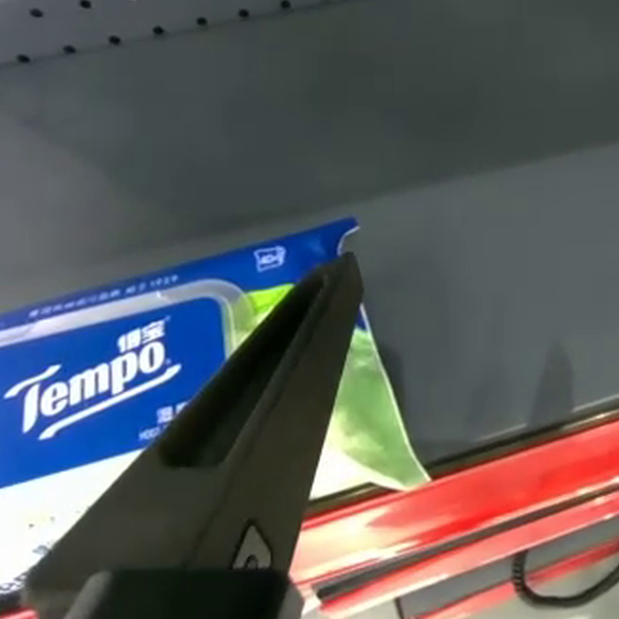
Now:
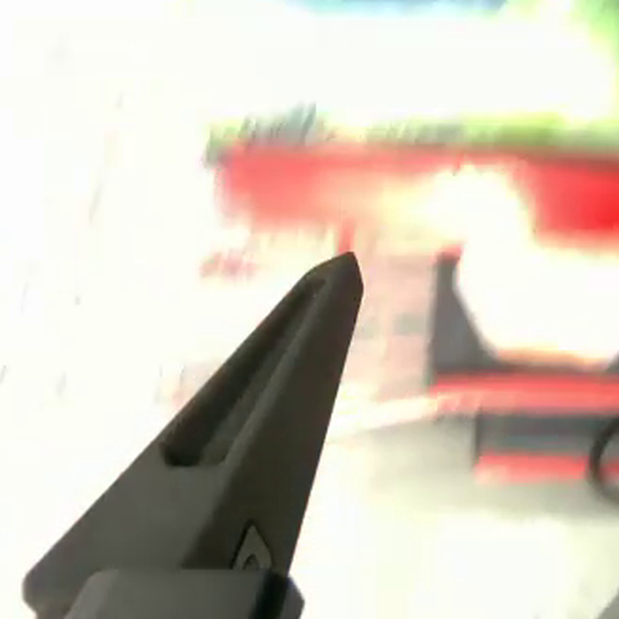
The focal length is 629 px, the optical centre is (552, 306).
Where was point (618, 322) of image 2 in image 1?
hidden
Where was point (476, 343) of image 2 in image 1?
hidden
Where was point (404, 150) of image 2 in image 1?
hidden
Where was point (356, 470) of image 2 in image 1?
out of view
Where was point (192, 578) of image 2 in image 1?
on the gripper
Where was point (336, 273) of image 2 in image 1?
on the gripper
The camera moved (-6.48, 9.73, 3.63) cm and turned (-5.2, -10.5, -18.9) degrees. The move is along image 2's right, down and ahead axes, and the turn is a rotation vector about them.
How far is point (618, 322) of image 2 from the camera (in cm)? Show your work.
Match in image 1: hidden, so can't triangulate
Estimated depth ≈ 56.1 cm
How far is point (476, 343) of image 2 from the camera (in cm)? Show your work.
Match in image 1: hidden, so can't triangulate
Estimated depth ≈ 67.0 cm
